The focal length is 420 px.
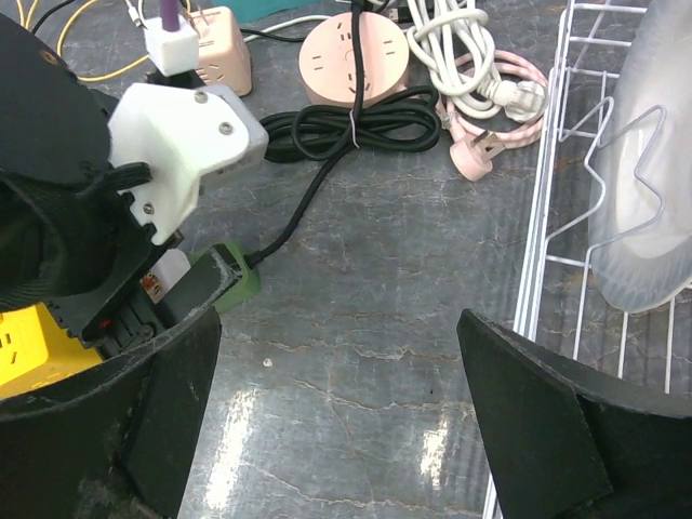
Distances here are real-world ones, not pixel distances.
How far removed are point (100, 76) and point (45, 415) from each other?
49.1cm

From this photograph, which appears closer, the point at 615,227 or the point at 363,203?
the point at 615,227

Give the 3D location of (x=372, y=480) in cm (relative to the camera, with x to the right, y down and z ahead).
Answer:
(2.1, 16.2, 30.8)

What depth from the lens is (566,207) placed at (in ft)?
1.141

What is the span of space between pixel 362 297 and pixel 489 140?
163mm

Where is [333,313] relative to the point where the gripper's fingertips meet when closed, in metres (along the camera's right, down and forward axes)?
(-0.007, 0.022, 0.198)

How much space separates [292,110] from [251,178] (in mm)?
79

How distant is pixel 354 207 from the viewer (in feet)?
1.215

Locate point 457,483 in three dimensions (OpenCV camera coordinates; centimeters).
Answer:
(8.2, 16.0, 30.1)

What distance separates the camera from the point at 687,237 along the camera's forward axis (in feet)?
0.657

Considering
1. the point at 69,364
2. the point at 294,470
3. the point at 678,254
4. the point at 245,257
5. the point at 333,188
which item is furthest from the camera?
the point at 333,188

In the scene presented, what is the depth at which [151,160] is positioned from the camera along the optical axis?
18.4cm

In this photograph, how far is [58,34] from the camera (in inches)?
18.53

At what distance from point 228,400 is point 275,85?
0.296 metres

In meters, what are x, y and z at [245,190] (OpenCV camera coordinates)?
(-0.090, -0.064, 0.387)

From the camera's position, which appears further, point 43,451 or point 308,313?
point 308,313

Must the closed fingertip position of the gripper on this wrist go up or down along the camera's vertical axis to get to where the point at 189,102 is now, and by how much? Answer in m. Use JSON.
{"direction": "up", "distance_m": 0.090}

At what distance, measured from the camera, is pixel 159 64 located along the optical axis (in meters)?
0.183

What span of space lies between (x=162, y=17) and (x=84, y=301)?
0.469 ft

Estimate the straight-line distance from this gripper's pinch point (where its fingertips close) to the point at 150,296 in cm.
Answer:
14.0

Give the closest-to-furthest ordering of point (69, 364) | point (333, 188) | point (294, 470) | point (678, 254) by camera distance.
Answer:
point (678, 254) < point (69, 364) < point (294, 470) < point (333, 188)

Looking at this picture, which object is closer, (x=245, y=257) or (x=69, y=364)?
(x=69, y=364)

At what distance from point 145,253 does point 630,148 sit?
318 millimetres

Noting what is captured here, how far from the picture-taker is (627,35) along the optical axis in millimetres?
387

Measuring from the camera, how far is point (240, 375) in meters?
0.341

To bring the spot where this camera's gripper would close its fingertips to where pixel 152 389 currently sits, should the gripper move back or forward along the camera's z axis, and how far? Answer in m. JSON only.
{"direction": "back", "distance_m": 0.052}

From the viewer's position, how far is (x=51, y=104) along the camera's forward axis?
0.117 m
